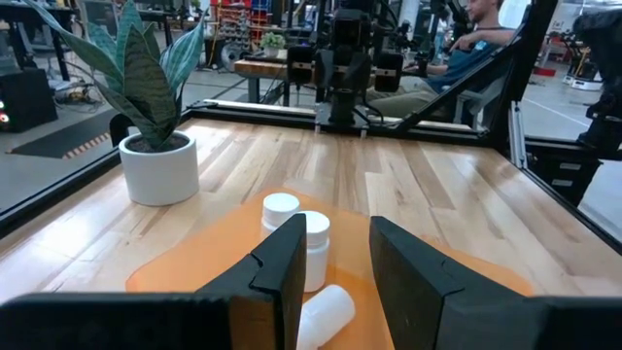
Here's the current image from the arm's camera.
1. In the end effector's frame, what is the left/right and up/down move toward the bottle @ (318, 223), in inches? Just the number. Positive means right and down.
-0.2, 3.3
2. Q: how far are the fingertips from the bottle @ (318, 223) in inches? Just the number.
7.2
